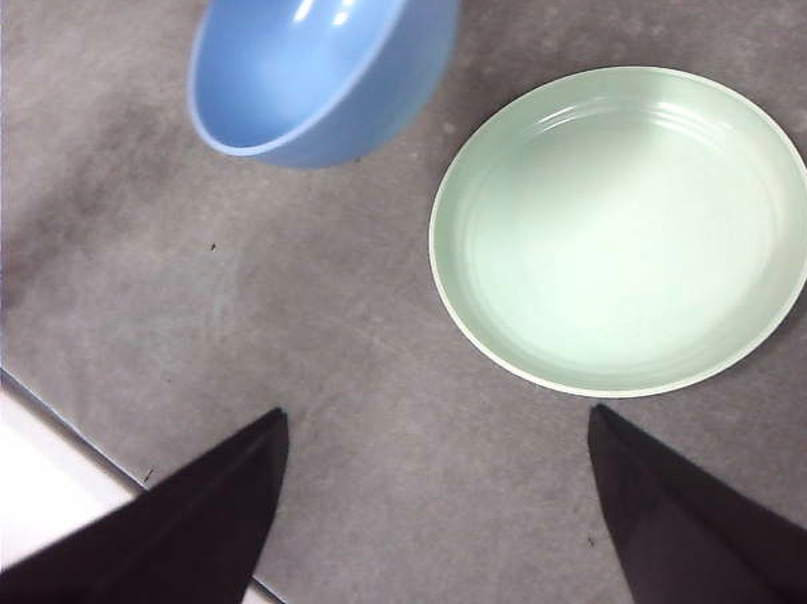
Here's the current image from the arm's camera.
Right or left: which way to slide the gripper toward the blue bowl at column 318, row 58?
Left.
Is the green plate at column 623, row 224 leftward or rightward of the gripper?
Right.
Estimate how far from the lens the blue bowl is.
30 cm.
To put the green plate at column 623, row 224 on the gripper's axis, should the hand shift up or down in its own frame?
Down.
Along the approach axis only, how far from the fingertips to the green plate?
23 cm.
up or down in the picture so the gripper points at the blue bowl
Up.
